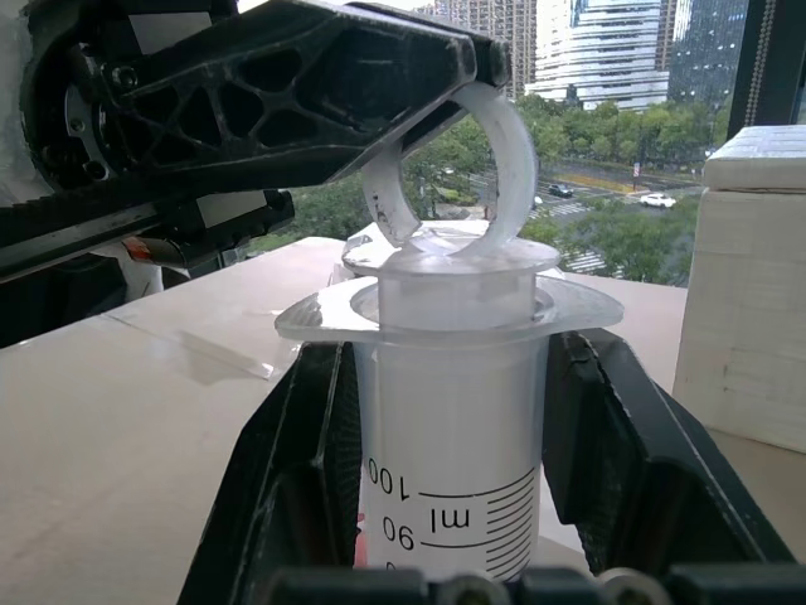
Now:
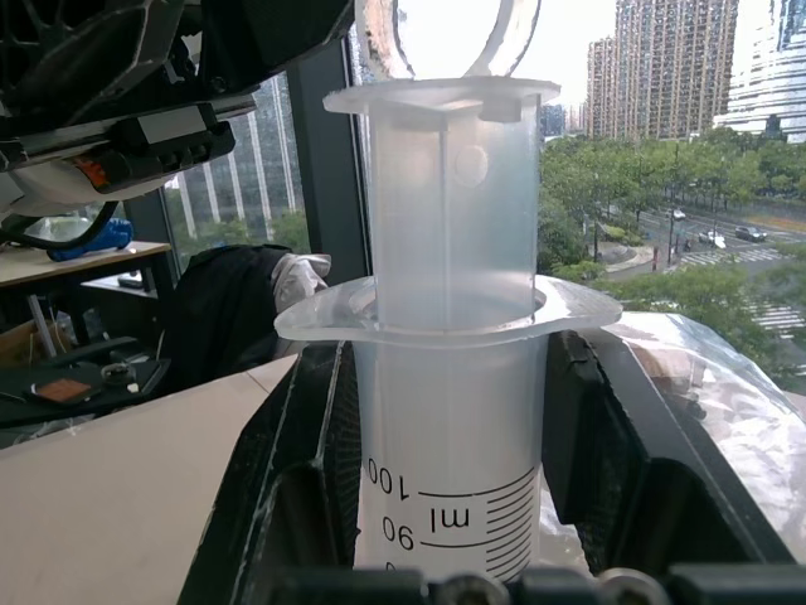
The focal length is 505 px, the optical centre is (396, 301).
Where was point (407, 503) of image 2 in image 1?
moved
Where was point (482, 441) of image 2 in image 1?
moved
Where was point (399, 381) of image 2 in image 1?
moved
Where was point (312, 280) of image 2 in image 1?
hidden
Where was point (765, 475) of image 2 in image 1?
hidden
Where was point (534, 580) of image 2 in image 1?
on the gripper
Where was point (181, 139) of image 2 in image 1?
moved
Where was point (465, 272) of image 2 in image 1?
moved
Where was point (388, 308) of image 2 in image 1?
moved
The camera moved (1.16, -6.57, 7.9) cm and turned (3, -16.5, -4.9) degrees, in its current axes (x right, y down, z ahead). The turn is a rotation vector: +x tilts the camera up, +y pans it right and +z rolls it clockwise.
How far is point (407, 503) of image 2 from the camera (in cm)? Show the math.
Same point in image 1: it moved, so can't triangulate
Depth by eye ≈ 8.6 cm
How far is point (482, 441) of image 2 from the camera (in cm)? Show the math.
Same point in image 1: it moved, so can't triangulate
Depth by eye ≈ 7.9 cm
